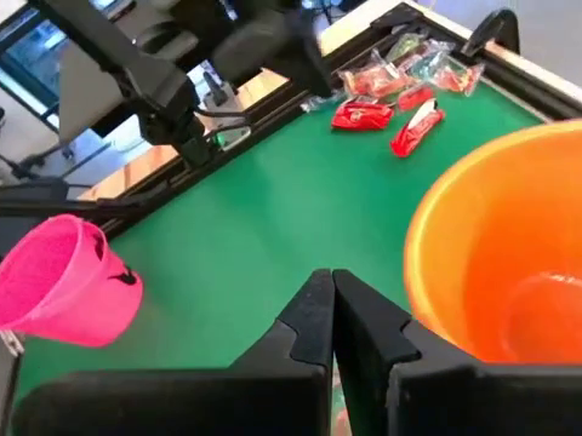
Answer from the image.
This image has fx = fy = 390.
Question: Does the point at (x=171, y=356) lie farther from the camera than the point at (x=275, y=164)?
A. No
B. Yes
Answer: A. No

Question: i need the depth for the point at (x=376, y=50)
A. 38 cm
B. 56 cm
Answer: B. 56 cm

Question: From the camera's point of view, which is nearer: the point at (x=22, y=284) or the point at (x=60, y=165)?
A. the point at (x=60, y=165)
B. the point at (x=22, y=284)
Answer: B. the point at (x=22, y=284)

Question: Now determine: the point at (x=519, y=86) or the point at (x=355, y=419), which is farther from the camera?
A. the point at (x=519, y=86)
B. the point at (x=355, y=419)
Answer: A. the point at (x=519, y=86)

